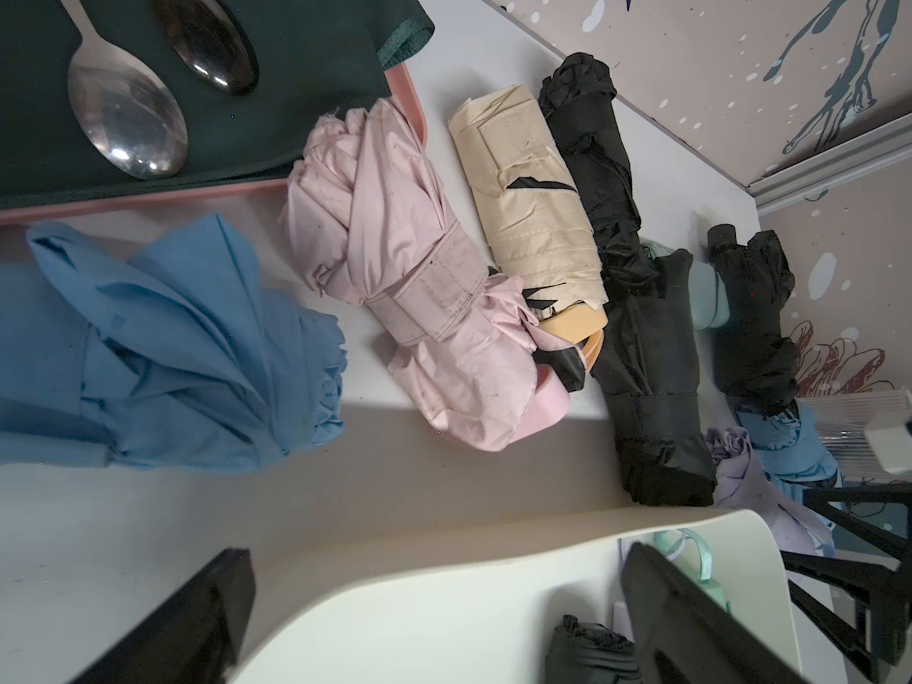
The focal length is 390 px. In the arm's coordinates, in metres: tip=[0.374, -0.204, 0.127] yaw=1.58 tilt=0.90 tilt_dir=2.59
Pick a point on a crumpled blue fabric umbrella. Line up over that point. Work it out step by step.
Crumpled blue fabric umbrella: pixel (129, 351)
Spot straight below the gripper: (308, 509)
Error right in the picture ≈ -0.073 m
Error up in the picture ≈ 0.053 m
Picture right, in the arm's axes = (cos(yaw), sin(yaw)) = (cos(1.58), sin(1.58)) = (-0.009, 1.000)
Picture up, in the arm's axes = (-sin(yaw), cos(yaw)) = (-1.000, -0.009)
Move = error right × picture right + error up × picture up = -0.073 × (-0.009, 1.000) + 0.053 × (-1.000, -0.009) = (-0.052, -0.073) m
Goal = tip + move = (0.374, -0.204) + (-0.052, -0.073) = (0.322, -0.277) m
Length of the move = √((-0.052)² + (-0.073)²) = 0.090 m
Lined up before the move (within 0.02 m)? 0.090 ≥ 0.02, so no
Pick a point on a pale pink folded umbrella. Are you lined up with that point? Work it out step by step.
Pale pink folded umbrella: pixel (407, 284)
Spot straight below the gripper: (308, 509)
Error right in the picture ≈ 0.023 m
Error up in the picture ≈ 0.094 m
Picture right, in the arm's axes = (cos(yaw), sin(yaw)) = (cos(1.58), sin(1.58)) = (-0.009, 1.000)
Picture up, in the arm's axes = (-sin(yaw), cos(yaw)) = (-1.000, -0.009)
Move = error right × picture right + error up × picture up = 0.023 × (-0.009, 1.000) + 0.094 × (-1.000, -0.009) = (-0.094, 0.022) m
Goal = tip + move = (0.374, -0.204) + (-0.094, 0.022) = (0.280, -0.182) m
Length of the move = √((-0.094)² + 0.022²) = 0.097 m
Lined up (within 0.02 m)? 0.097 ≥ 0.02, so no
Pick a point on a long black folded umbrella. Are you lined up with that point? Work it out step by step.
Long black folded umbrella: pixel (642, 338)
Spot straight below the gripper: (308, 509)
Error right in the picture ≈ 0.219 m
Error up in the picture ≈ 0.099 m
Picture right, in the arm's axes = (cos(yaw), sin(yaw)) = (cos(1.58), sin(1.58)) = (-0.009, 1.000)
Picture up, in the arm's axes = (-sin(yaw), cos(yaw)) = (-1.000, -0.009)
Move = error right × picture right + error up × picture up = 0.219 × (-0.009, 1.000) + 0.099 × (-1.000, -0.009) = (-0.101, 0.218) m
Goal = tip + move = (0.374, -0.204) + (-0.101, 0.218) = (0.273, 0.014) m
Length of the move = √((-0.101)² + 0.218²) = 0.240 m
Lined up (within 0.02 m)? 0.240 ≥ 0.02, so no
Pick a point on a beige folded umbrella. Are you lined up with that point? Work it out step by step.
Beige folded umbrella: pixel (529, 199)
Spot straight below the gripper: (308, 509)
Error right in the picture ≈ 0.115 m
Error up in the picture ≈ 0.172 m
Picture right, in the arm's axes = (cos(yaw), sin(yaw)) = (cos(1.58), sin(1.58)) = (-0.009, 1.000)
Picture up, in the arm's axes = (-sin(yaw), cos(yaw)) = (-1.000, -0.009)
Move = error right × picture right + error up × picture up = 0.115 × (-0.009, 1.000) + 0.172 × (-1.000, -0.009) = (-0.173, 0.113) m
Goal = tip + move = (0.374, -0.204) + (-0.173, 0.113) = (0.201, -0.091) m
Length of the move = √((-0.173)² + 0.113²) = 0.207 m
Lined up (within 0.02 m)? 0.207 ≥ 0.02, so no
